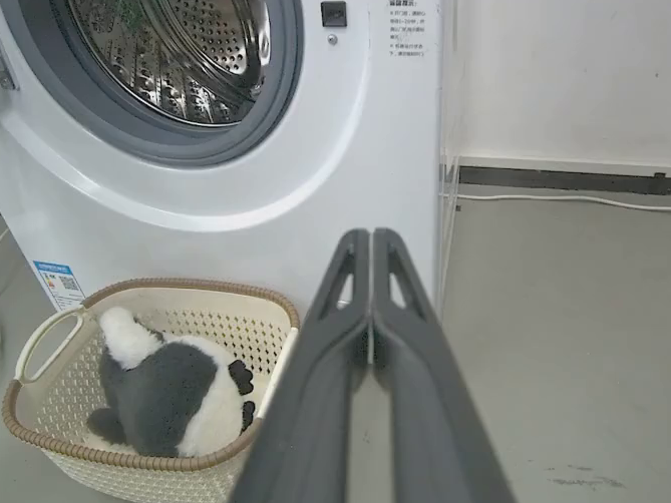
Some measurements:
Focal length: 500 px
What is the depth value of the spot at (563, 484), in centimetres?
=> 55.6
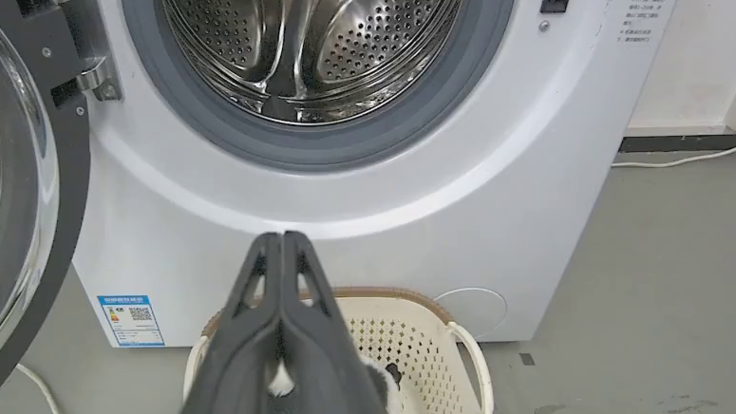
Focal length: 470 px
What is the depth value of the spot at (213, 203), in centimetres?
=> 49.9
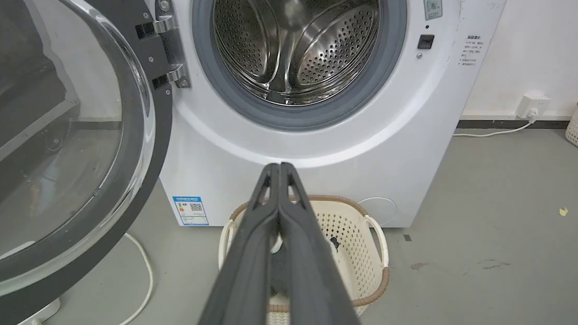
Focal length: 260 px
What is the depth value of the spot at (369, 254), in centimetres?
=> 50.4
